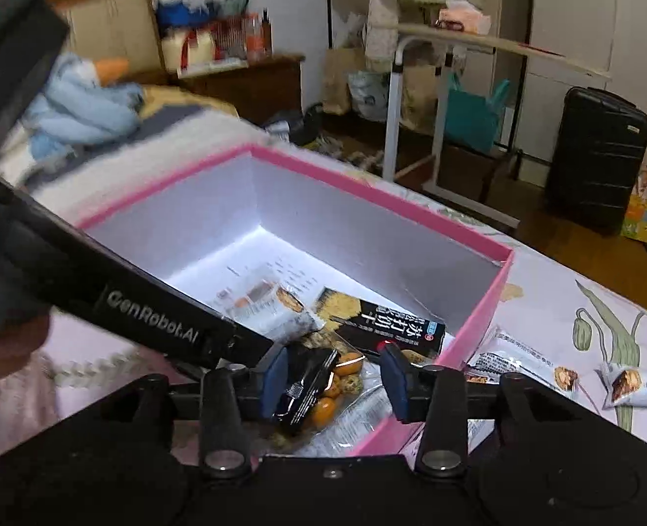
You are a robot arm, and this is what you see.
Quick one: how much further out is the spot at pixel (394, 42) than the spot at pixel (359, 331)? Tell me briefly.
Answer:
The spot at pixel (394, 42) is 90.6 cm farther back.
Of the two, the spot at pixel (271, 123) and the spot at pixel (344, 494), which one is farther back? Tell me briefly.
Answer:
The spot at pixel (271, 123) is more distant.
Kindly provide the distance between the spot at pixel (632, 168) and the spot at pixel (394, 42). Tell me briefly.
Answer:
103.7 cm
Estimate the distance between the camera and the spot at pixel (632, 168). Tell me briefly.
Answer:
The depth is 98.0 cm.
Checking: how far is the spot at pixel (546, 12) from my camera right now? Tell me briefly.
Answer:
Depth: 102.3 cm.
Work out how far the spot at pixel (422, 174) is from the camera's viewpoint. Tell me briefly.
Answer:
126.9 cm.
